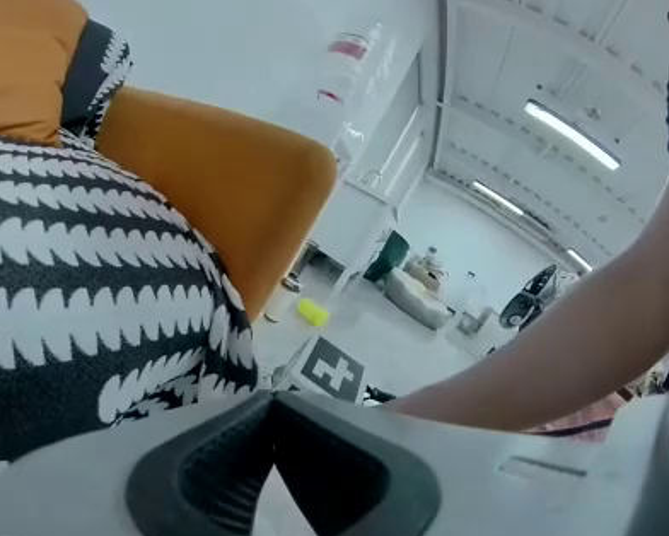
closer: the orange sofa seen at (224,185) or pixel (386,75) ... orange sofa seen at (224,185)
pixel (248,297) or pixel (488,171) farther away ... pixel (488,171)
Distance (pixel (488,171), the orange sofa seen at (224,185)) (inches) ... 228.9
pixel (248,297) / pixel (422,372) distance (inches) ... 64.2
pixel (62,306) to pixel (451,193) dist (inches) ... 234.6
